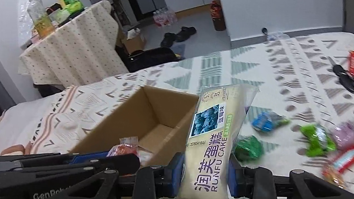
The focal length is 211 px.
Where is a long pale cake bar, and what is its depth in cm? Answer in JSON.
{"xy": [213, 144], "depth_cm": 13.6}
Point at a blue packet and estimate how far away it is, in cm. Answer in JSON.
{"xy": [265, 121], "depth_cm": 32.6}
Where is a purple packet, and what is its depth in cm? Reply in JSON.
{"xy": [347, 135], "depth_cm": 26.2}
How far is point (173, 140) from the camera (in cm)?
26.4
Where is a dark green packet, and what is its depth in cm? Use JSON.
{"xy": [248, 148], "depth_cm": 29.4}
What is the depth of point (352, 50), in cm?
39.6
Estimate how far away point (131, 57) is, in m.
1.319
